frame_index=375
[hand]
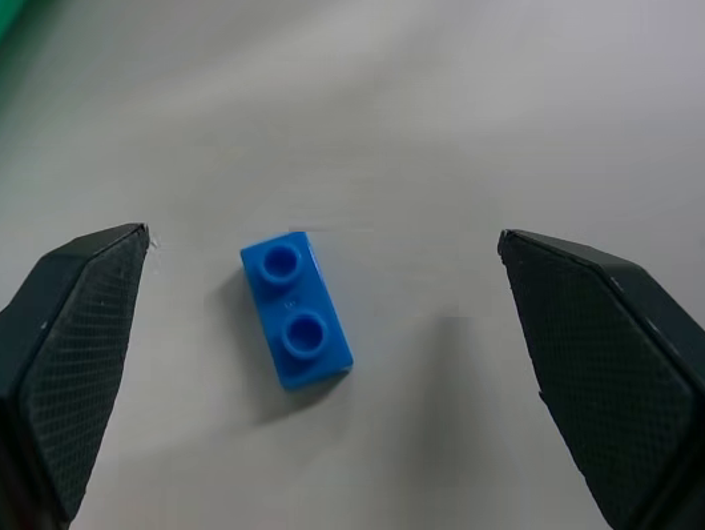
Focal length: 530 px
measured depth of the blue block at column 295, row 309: 4.8 inches
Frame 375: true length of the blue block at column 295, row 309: 1.4 inches
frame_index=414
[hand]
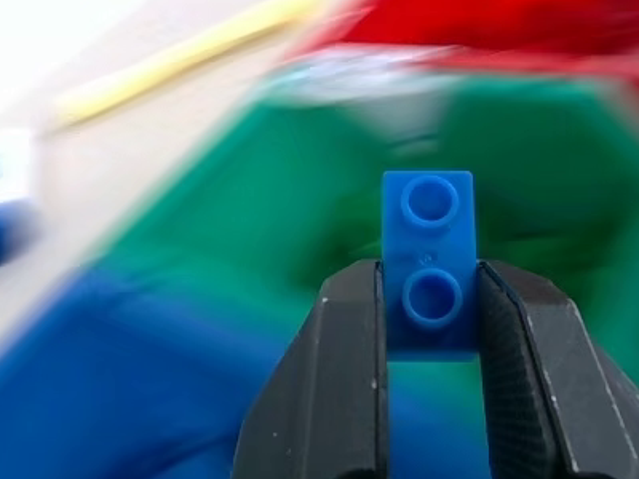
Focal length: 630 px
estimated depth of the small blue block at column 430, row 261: 3.8 inches
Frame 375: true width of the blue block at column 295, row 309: 0.7 inches
